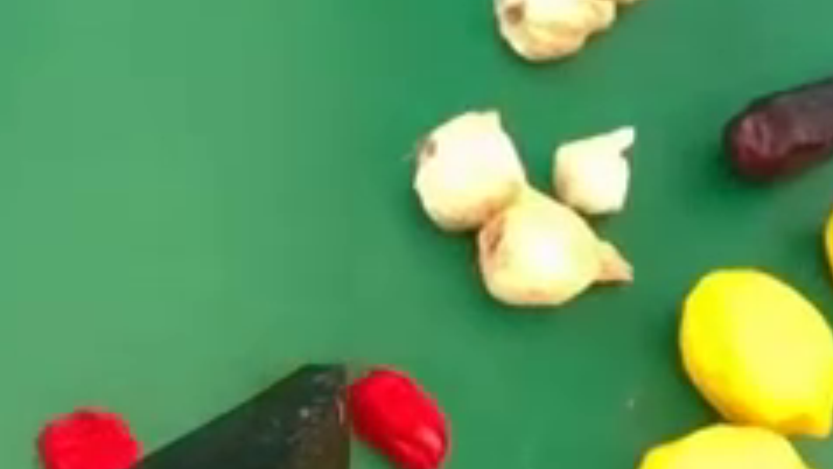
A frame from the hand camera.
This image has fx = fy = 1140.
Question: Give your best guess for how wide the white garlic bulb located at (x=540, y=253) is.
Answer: 43 mm

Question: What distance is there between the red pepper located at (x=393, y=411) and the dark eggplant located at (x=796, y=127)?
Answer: 220 mm

